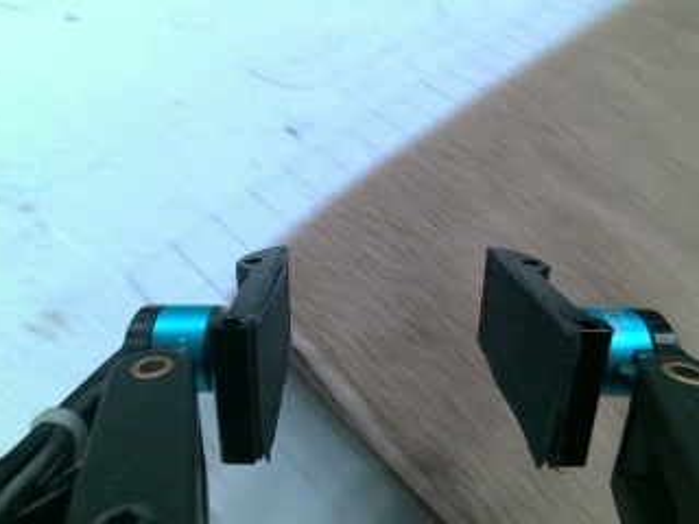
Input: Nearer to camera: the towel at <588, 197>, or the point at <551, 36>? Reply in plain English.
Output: The towel at <588, 197>, I think.
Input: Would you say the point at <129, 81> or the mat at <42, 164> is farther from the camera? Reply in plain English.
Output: The more distant is the point at <129, 81>.
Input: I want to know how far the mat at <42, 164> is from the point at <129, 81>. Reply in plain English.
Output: Roughly 6.4 cm in a straight line.
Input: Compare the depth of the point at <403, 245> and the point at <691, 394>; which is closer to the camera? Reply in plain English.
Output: The nearer one is the point at <691, 394>.
